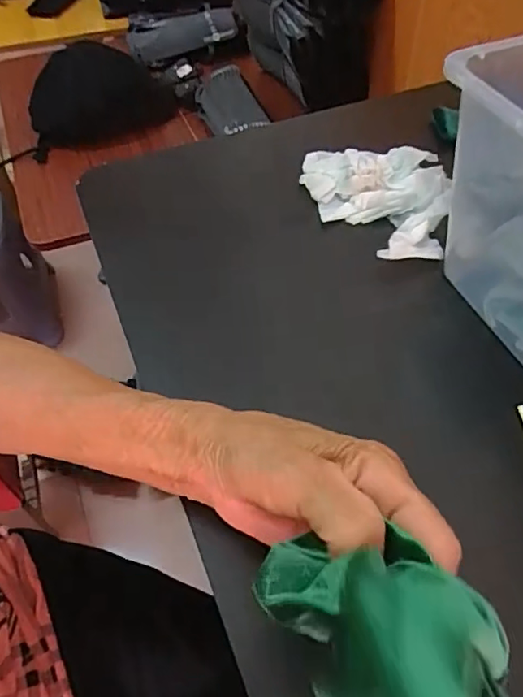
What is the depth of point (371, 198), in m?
0.402
